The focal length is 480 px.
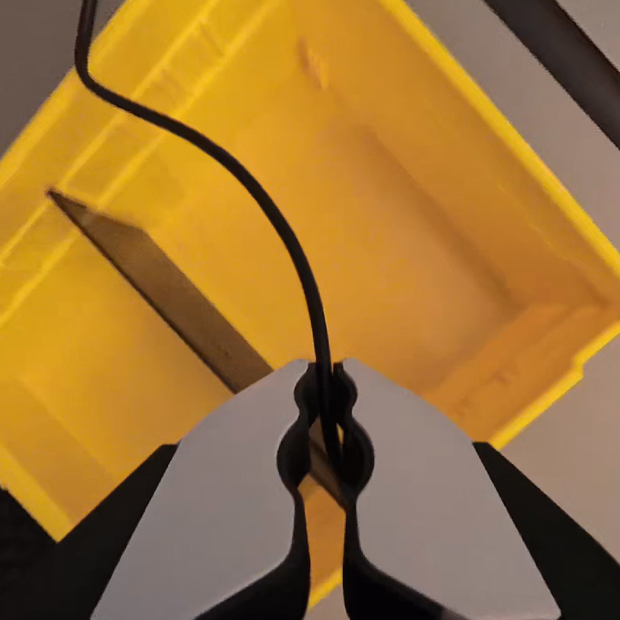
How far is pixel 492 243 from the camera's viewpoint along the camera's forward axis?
0.801 feet

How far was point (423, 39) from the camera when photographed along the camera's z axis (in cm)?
18.1

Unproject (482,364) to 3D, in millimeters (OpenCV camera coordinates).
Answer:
(92, 32, 246)

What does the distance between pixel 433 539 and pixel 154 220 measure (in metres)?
0.263

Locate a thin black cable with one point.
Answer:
(237, 167)

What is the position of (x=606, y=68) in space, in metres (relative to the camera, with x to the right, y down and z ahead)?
(0.155, -0.120, 0.267)

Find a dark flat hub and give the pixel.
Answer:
[157, 268]

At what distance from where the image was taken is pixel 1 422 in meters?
0.278

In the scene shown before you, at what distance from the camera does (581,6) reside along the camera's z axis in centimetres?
27.1

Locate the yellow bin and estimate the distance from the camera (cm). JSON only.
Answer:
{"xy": [533, 219], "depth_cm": 19.3}

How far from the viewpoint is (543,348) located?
0.203 metres

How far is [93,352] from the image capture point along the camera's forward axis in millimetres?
306

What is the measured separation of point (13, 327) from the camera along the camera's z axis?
273 mm

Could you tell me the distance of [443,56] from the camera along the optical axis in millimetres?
180
